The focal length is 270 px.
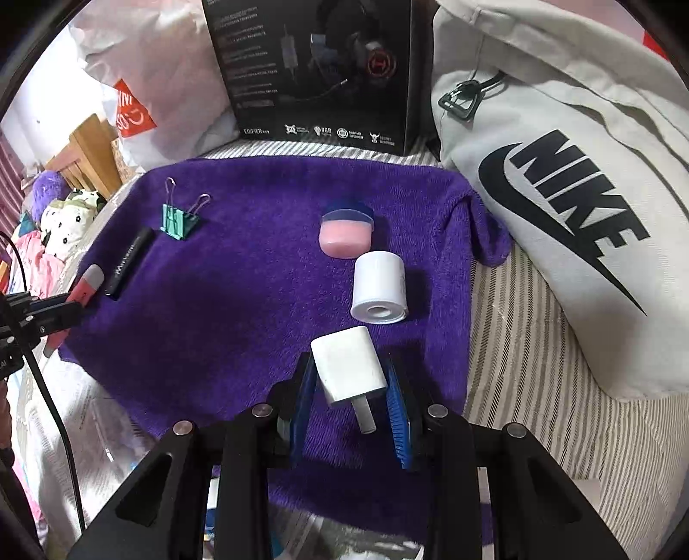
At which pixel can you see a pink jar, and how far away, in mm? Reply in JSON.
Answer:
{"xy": [347, 233], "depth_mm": 162}

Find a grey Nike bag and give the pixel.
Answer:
(573, 194)

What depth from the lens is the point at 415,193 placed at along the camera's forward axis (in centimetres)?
16.9

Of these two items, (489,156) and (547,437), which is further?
(489,156)

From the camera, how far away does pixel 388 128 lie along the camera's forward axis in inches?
8.52

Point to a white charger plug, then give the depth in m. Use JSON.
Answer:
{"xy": [347, 368], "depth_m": 0.103}

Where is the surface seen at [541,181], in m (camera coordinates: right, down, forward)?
(0.114, -0.067, 0.117)

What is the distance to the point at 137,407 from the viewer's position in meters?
0.126

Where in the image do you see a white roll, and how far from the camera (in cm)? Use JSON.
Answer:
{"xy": [379, 287], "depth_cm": 13.0}

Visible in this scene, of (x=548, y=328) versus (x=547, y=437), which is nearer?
(x=547, y=437)

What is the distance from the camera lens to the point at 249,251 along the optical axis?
18.2 centimetres

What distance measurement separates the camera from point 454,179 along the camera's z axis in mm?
154

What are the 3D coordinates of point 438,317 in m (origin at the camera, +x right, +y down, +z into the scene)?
(0.044, 0.012, 0.127)

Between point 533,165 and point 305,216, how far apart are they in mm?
164

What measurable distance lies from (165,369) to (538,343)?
0.248 m

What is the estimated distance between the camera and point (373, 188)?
178 mm

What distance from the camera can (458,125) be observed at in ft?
0.543

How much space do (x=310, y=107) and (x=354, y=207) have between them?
5.81 inches

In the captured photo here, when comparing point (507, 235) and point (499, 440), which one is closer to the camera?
point (499, 440)

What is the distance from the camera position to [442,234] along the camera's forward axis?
6.08 inches

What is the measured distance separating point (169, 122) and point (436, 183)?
30.0cm
